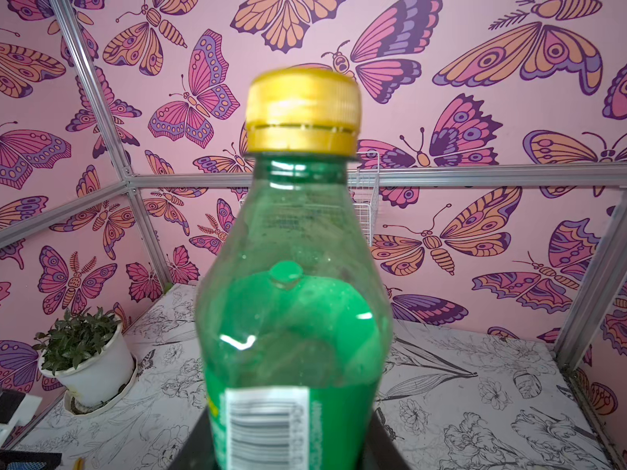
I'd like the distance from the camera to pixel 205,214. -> Around 79.7 centimetres.
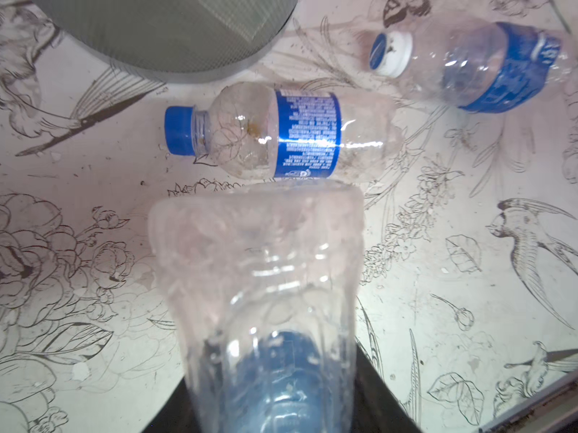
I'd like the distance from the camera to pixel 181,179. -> Around 19.1 centimetres.
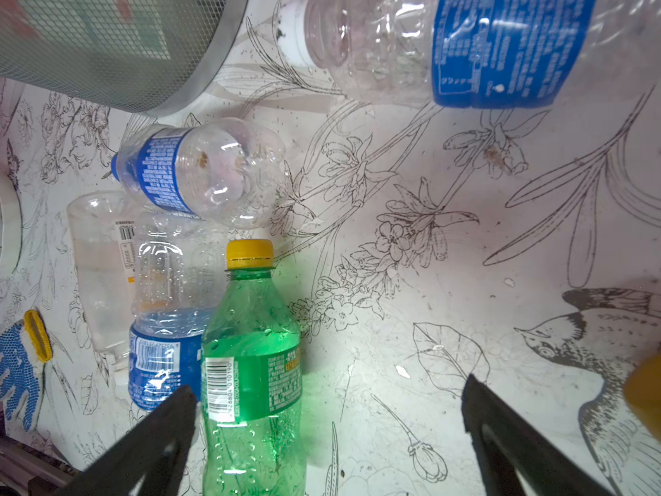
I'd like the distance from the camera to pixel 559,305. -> Around 13.4 centimetres.
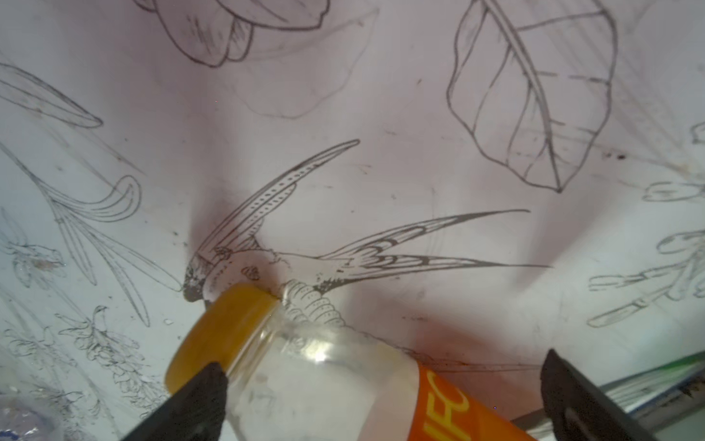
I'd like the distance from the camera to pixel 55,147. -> Around 12.7 centimetres.
